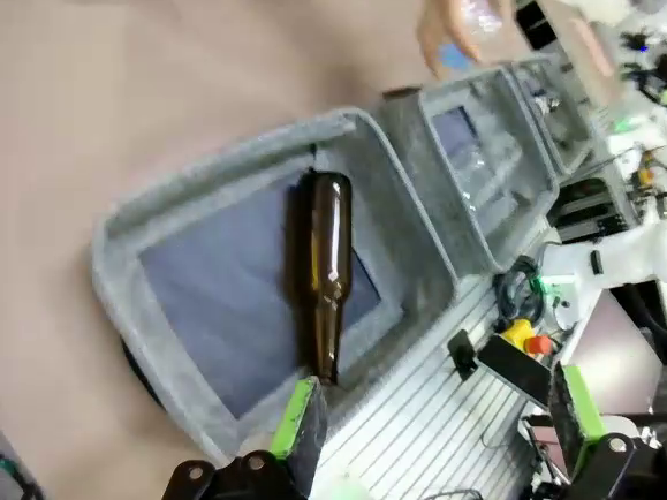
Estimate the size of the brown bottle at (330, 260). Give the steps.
Physical size ≈ 19.0 cm
Opposite edges: (330, 173), (330, 381)
Size in the image = 381 - 173 = 208 px
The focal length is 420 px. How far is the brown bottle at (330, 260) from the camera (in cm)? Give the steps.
Depth = focal length × physical size / size in the image = 420 × 19.0 / 208 = 38.4 cm
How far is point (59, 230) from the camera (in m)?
0.272
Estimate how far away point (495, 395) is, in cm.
78.4
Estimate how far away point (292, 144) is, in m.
0.349
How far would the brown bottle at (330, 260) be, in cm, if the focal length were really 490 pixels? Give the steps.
Depth = focal length × physical size / size in the image = 490 × 19.0 / 208 = 44.8 cm
